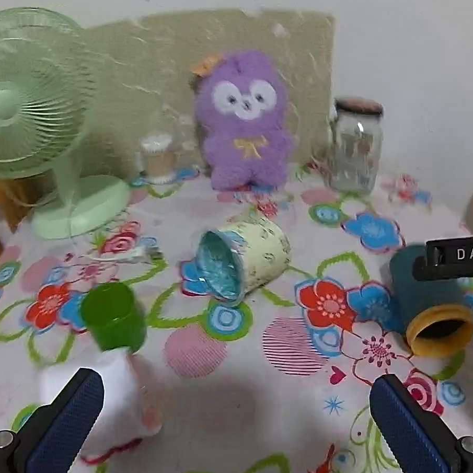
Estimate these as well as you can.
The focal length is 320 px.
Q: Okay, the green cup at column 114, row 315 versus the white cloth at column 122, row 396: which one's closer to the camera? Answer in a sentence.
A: In this photo, of the green cup at column 114, row 315 and the white cloth at column 122, row 396, the one closer to the camera is the white cloth.
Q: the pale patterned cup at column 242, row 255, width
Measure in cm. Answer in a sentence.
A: The pale patterned cup at column 242, row 255 is roughly 6.5 cm across.
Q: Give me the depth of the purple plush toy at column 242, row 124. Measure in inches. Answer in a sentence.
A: Relative to the camera, the purple plush toy at column 242, row 124 sits at a depth of 16.5 in.
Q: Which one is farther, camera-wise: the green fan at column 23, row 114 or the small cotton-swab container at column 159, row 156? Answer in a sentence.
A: For the green fan at column 23, row 114 versus the small cotton-swab container at column 159, row 156, the deeper object is the small cotton-swab container.
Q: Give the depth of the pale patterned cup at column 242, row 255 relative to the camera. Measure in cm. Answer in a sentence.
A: The pale patterned cup at column 242, row 255 lies at roughly 26.9 cm from the camera.
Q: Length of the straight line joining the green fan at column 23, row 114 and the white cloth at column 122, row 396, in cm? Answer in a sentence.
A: The actual distance between the green fan at column 23, row 114 and the white cloth at column 122, row 396 is close to 30.6 cm.
